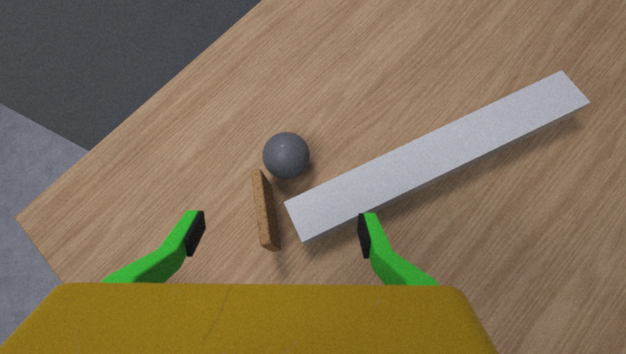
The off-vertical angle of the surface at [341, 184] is 90°.
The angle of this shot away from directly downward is 19°.
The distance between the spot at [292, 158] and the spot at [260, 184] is 0.033 m.
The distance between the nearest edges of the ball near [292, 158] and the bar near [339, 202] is 0.017 m.
